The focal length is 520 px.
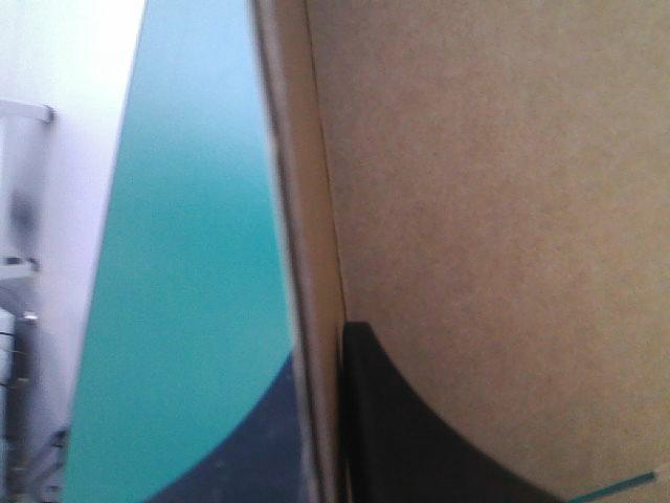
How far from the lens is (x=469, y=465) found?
2.56 inches

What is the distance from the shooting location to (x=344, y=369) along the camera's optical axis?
4.00 inches

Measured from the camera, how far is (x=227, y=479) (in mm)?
63

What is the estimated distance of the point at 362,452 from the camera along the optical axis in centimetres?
7.3

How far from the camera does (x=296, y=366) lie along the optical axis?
95 mm

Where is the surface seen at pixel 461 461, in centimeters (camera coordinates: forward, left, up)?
(6.6, -1.6, -3.0)

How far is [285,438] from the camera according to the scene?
0.073 m

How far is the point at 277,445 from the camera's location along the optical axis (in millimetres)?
71

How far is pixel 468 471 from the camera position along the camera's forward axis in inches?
2.51

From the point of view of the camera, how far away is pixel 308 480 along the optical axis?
0.063 m

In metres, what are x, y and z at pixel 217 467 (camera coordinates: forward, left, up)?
(0.066, 0.014, -0.031)

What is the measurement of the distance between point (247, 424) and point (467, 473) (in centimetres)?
3.2

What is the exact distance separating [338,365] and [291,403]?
3.0 centimetres

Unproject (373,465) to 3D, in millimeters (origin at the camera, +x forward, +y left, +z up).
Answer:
(66, -5, -30)

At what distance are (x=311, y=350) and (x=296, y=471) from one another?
3.6 cm
